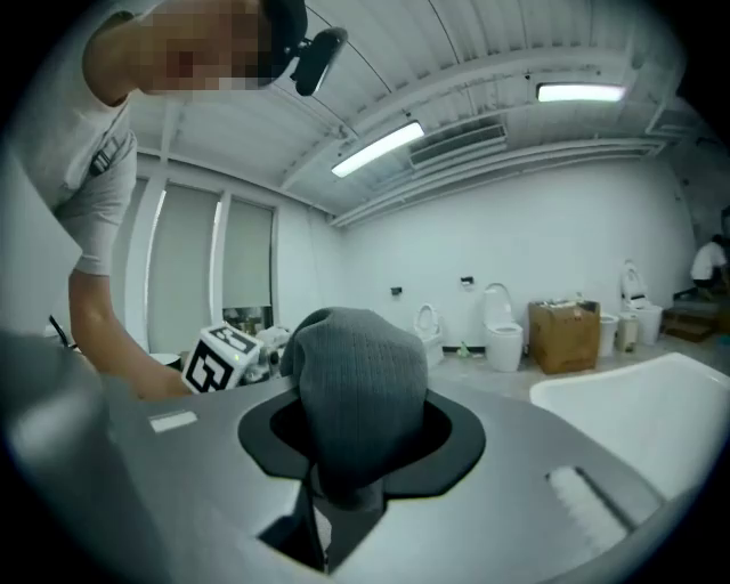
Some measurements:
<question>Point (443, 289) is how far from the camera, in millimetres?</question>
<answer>Approximately 2385 mm.</answer>
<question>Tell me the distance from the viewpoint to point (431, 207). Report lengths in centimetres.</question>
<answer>Somewhere near 249.3 cm.</answer>
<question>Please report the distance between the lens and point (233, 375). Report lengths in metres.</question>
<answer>I'd estimate 0.120 m.</answer>
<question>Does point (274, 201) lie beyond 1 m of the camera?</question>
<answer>yes</answer>
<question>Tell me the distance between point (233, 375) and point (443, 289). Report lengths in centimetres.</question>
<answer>I get 257.9 cm.</answer>
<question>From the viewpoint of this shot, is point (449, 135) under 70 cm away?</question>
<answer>no</answer>
